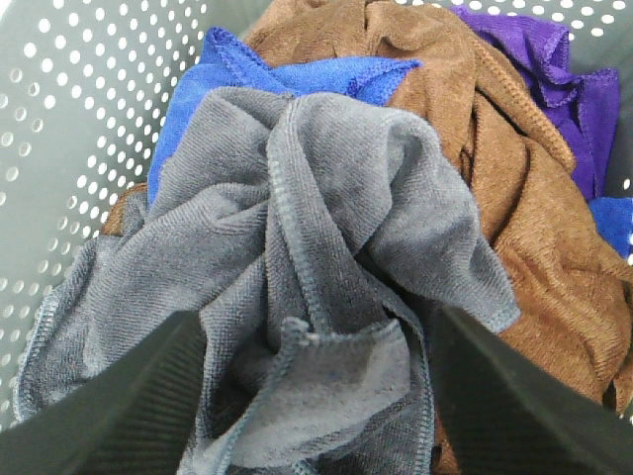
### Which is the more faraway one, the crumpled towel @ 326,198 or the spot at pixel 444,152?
spot at pixel 444,152

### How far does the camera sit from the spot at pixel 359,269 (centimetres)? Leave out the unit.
18.6

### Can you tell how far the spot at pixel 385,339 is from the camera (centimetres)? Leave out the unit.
14.6

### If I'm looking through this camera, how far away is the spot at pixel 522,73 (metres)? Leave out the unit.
0.270

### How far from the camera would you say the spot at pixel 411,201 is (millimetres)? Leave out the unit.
188

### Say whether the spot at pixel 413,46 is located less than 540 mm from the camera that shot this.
yes

